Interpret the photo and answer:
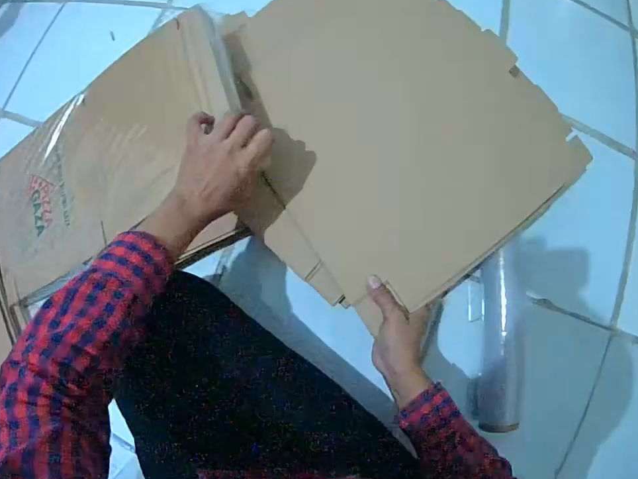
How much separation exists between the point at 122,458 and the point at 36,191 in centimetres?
46.3

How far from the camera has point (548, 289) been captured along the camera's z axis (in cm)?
53.8

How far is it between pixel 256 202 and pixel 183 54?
0.723ft

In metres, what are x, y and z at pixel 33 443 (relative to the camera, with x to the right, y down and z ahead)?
(-0.168, 0.128, 0.180)

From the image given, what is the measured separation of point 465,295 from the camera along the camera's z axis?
0.573 meters

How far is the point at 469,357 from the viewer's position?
0.547 m

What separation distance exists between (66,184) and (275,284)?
35.3 cm

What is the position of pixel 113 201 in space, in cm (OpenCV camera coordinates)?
(-27.2, -5.0, 49.4)

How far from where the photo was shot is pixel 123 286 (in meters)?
0.306

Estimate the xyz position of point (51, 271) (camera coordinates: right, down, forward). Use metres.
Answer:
(-0.400, 0.052, 0.519)

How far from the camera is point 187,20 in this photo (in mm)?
484

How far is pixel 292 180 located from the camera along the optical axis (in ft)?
1.652

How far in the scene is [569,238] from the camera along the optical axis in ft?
1.810

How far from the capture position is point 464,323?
56.6cm

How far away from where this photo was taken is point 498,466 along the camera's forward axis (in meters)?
0.358
